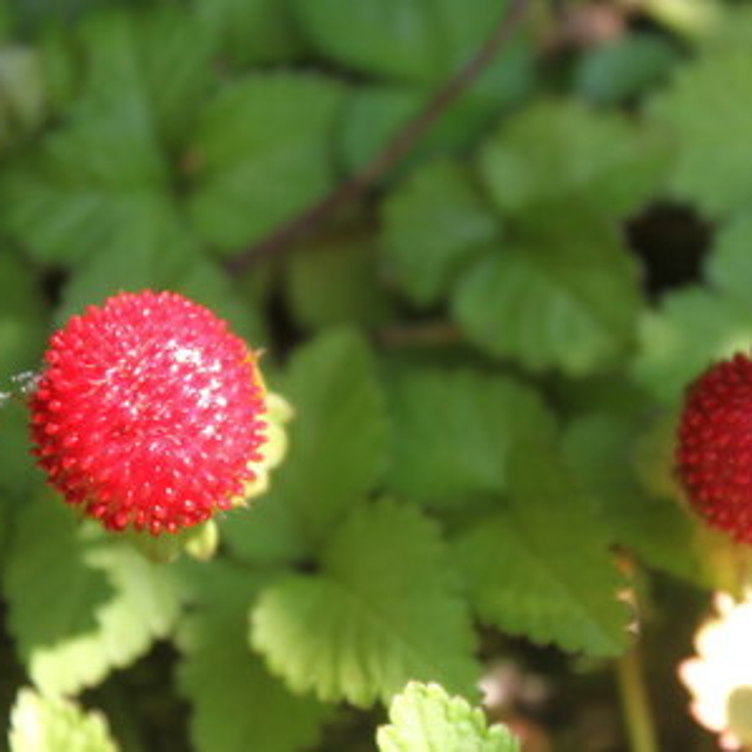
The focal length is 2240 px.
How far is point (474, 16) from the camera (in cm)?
16.0
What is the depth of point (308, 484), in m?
0.135
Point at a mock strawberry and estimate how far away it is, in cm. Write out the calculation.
Pixel: (149, 413)
Endpoints: (111, 298), (187, 526)
Span in the image = √((187 - 111)² + (526 - 298)²) = 240 px
Actual span ≈ 1.2 cm
Distance = focal length · actual span / span in the image = 2240 · 1.2 / 240 = 11.2 cm
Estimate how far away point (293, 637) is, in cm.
12.6
